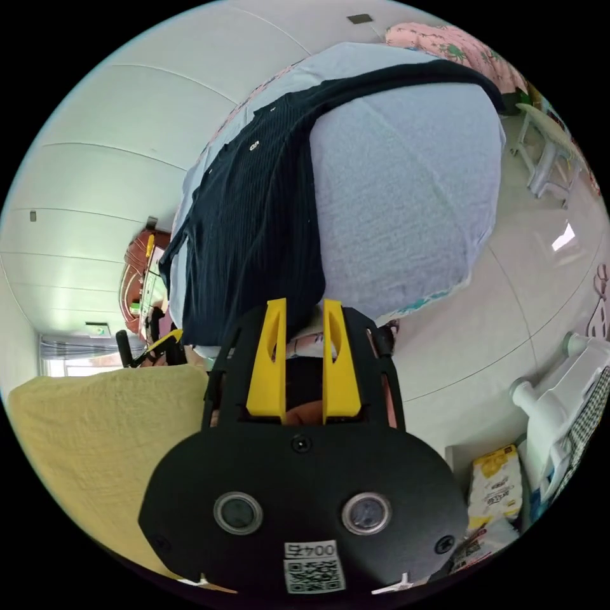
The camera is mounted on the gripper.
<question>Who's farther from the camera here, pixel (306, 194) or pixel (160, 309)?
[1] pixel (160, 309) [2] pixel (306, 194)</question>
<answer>1</answer>
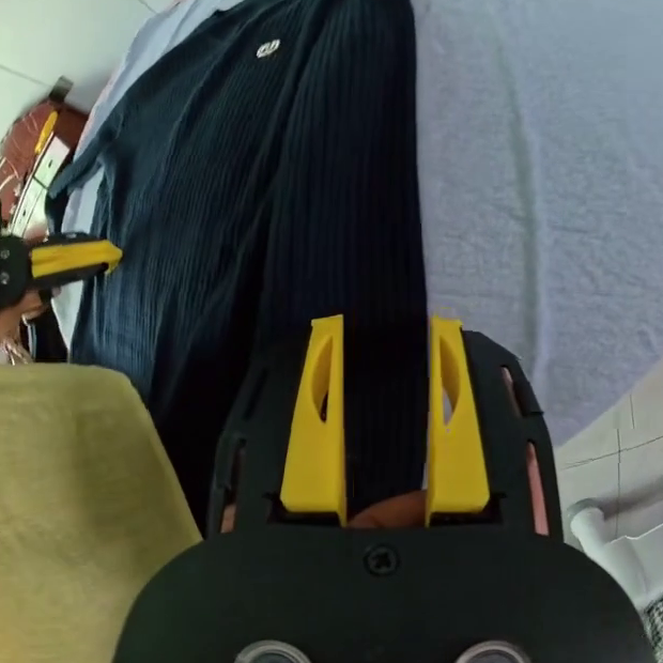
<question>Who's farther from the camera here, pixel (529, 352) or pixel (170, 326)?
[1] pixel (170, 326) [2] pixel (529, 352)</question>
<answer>1</answer>
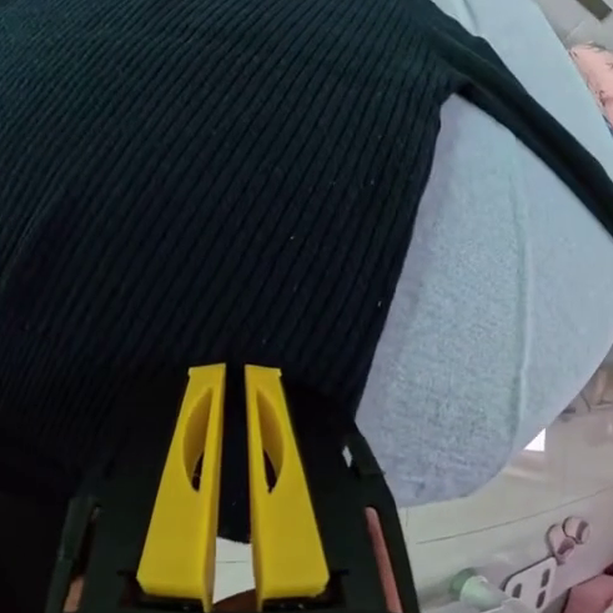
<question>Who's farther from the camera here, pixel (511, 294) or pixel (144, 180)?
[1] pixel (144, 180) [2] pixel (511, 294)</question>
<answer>2</answer>
